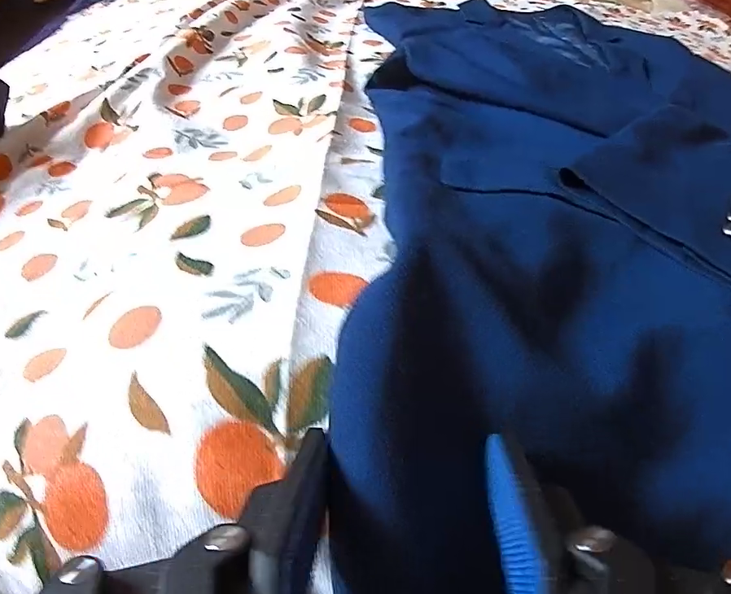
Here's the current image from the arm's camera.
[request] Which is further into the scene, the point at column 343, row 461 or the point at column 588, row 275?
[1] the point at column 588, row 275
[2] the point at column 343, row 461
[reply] [1]
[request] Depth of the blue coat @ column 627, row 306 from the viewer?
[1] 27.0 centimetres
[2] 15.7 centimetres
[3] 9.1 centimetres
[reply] [2]
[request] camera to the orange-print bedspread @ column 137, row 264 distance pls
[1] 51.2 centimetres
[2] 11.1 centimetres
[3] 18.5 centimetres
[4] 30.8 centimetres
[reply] [3]
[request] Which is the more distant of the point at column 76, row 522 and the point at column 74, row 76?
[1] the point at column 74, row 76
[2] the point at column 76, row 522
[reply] [1]
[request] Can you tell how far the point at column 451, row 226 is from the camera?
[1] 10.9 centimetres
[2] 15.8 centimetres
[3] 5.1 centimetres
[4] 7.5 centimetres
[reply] [2]
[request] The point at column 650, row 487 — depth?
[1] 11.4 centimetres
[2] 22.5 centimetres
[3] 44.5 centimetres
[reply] [1]
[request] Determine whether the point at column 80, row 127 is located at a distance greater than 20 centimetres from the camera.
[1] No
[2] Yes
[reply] [2]
